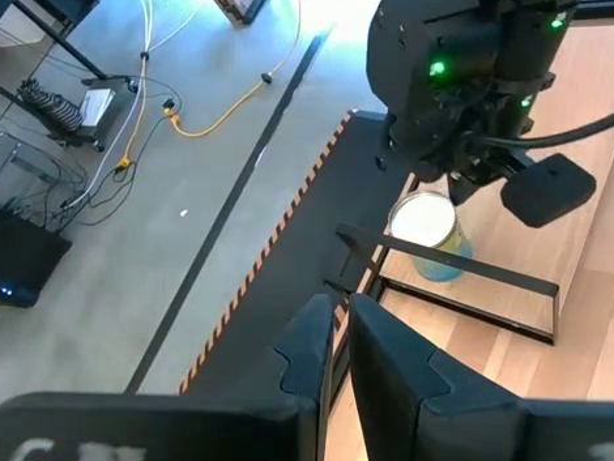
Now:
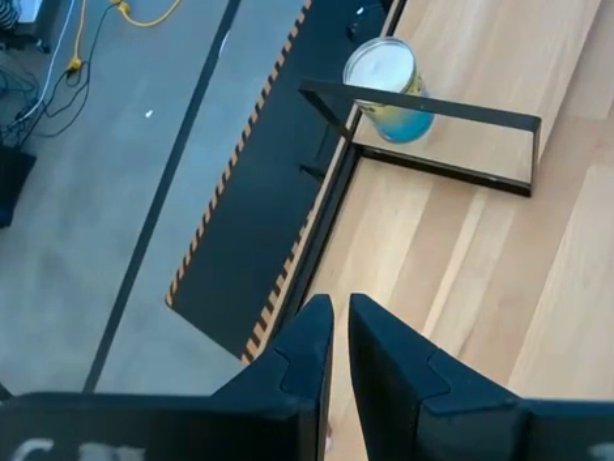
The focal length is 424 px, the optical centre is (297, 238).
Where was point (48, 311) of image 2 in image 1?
hidden
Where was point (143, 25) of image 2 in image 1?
[189, 135]
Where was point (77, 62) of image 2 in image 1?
[126, 161]
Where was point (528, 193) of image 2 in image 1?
[551, 342]
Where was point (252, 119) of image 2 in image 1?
[280, 226]
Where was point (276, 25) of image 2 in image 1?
[309, 145]
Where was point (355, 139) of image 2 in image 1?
[382, 272]
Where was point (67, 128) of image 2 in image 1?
[106, 219]
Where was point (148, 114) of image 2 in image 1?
[182, 213]
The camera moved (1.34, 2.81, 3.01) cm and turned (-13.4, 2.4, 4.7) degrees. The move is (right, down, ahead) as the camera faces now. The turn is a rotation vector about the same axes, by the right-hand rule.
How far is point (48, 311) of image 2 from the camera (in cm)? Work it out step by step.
Same point in image 1: hidden, so can't triangulate
Depth by eye ~ 214.0 cm
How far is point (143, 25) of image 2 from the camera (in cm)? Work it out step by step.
Same point in image 1: (189, 135)
Lens distortion: small
Corrected for the turn = (189, 135) rotated by (13.4, -2.4, -4.7) degrees = (146, 31)
Disparity in y = 31 - 25 = 6 px, too small to triangulate
Depth by eye ~ 223.8 cm
